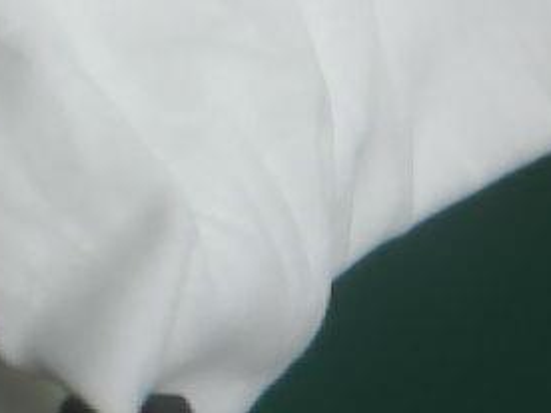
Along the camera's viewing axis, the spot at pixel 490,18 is 27.1 cm out.
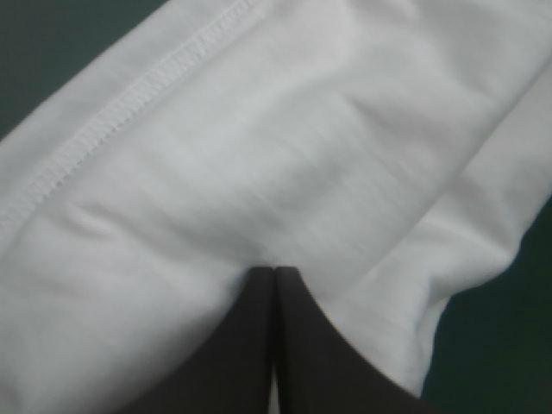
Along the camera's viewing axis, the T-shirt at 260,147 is 11.8 cm out.
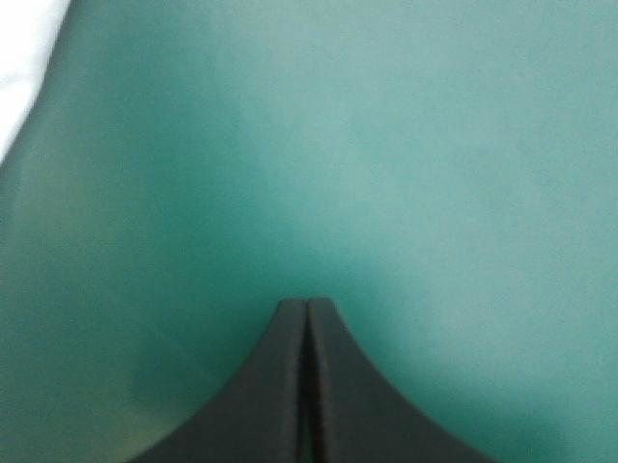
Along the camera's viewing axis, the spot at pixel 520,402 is 11.8 cm out.
